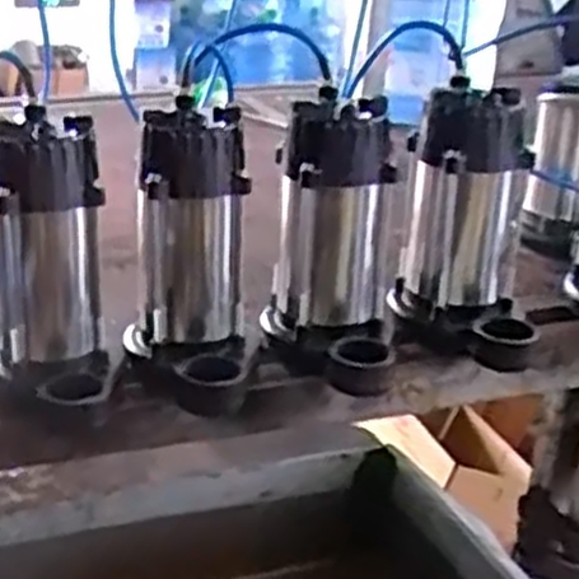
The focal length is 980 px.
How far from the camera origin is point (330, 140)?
2.726ft

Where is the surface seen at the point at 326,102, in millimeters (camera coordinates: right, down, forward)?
(30, -161, 845)

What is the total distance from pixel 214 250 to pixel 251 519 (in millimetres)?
227

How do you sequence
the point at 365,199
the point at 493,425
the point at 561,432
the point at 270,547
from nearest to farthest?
the point at 270,547, the point at 365,199, the point at 561,432, the point at 493,425

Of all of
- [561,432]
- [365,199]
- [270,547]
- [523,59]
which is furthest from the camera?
[523,59]

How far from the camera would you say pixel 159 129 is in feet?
2.665

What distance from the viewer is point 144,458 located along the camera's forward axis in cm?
74.5

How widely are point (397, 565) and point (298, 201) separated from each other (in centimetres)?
30.3

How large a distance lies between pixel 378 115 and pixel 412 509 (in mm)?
313

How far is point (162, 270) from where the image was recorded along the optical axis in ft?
2.778

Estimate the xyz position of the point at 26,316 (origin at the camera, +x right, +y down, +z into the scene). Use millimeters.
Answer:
(-222, 23, 807)

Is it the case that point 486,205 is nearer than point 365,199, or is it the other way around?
point 365,199

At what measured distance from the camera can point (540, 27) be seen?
6.829 feet

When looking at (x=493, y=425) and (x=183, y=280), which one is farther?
(x=493, y=425)

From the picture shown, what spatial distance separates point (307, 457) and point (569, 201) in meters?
0.515

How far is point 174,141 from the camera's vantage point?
2.655 feet

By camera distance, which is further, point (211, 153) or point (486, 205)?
point (486, 205)

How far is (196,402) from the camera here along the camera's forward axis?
0.839 m

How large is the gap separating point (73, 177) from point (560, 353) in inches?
21.74

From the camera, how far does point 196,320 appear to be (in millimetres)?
901

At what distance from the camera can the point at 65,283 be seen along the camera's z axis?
0.797 meters

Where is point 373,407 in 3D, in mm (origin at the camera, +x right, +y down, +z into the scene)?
(74, 108, 935)

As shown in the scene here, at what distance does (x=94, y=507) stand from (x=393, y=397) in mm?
334
